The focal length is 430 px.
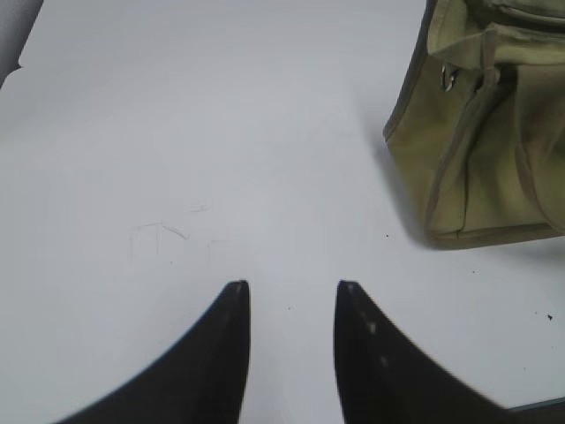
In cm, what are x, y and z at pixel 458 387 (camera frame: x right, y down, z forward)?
(2.9, 3.1, 7.2)

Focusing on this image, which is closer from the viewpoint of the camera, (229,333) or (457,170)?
(229,333)

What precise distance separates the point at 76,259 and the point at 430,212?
0.323 m

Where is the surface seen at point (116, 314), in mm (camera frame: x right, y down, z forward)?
(-141, 97, 366)

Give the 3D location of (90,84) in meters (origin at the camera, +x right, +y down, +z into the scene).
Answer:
(-0.272, -0.161, 0.613)

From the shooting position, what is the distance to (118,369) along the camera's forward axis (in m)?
0.334

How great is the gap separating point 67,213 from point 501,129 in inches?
15.98

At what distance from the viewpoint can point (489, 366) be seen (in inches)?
12.92

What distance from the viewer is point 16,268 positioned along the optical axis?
1.315 feet

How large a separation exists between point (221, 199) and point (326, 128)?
6.48 inches

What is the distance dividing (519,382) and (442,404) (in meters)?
0.311

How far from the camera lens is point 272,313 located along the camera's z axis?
1.191 ft

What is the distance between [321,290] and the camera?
376mm

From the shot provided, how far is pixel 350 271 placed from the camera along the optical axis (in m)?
0.388

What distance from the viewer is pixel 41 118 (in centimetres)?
56.0

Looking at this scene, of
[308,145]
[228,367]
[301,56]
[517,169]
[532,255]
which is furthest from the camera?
[301,56]

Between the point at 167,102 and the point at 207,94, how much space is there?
5.4cm

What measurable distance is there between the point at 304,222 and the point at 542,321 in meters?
0.217

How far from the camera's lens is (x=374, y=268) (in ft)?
1.276

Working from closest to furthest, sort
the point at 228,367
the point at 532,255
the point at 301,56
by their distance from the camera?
1. the point at 228,367
2. the point at 532,255
3. the point at 301,56

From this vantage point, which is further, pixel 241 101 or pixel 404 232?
pixel 241 101

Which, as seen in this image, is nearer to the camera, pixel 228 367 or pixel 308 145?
pixel 228 367

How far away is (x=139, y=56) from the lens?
662 mm
